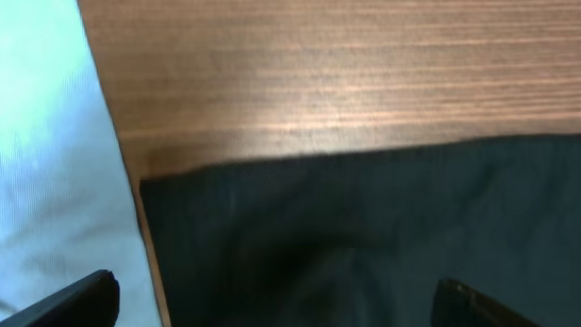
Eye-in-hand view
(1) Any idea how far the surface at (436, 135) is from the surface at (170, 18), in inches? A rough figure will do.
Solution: About 6 inches apart.
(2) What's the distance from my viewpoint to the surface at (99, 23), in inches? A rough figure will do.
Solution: Roughly 7 inches from the viewpoint.
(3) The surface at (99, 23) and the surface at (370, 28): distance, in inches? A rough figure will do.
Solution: Approximately 5 inches.
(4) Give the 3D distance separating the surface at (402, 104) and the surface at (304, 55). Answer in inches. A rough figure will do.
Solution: About 2 inches.
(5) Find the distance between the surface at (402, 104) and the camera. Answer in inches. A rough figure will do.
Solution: Depth: 7 inches.
